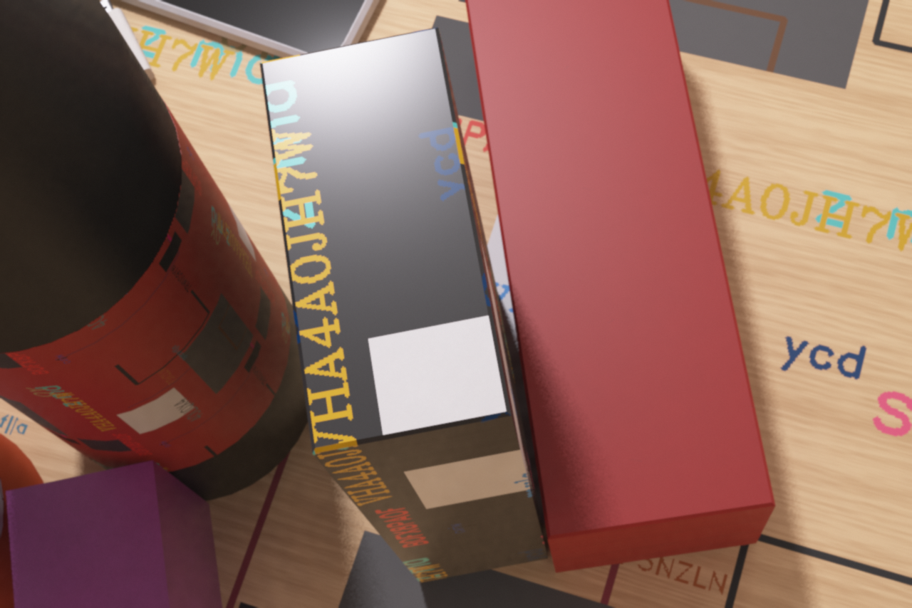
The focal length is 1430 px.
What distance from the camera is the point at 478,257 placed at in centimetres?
28.2

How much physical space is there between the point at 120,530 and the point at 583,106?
173 mm

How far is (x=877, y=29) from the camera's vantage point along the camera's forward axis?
46.9 cm

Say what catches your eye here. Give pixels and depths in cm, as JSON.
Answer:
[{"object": "block", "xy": [616, 283], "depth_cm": 39.0}]

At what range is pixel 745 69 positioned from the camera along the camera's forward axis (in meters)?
0.469

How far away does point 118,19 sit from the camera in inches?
19.36

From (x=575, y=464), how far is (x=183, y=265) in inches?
4.70

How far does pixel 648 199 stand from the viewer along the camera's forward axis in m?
0.398

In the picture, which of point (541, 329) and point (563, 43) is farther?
point (563, 43)

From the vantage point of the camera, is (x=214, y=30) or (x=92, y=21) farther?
(x=214, y=30)

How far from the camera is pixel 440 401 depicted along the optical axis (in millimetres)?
273

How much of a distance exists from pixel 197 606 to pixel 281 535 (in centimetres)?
4.1

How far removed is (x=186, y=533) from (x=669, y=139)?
0.175m

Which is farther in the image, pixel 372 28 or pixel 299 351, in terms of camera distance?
pixel 372 28

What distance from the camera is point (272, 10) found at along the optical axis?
0.486 meters

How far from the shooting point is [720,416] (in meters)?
0.375

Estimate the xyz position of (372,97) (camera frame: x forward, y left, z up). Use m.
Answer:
(0.297, 0.017, 0.043)

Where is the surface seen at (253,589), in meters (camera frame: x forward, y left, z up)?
(0.428, 0.060, -0.085)
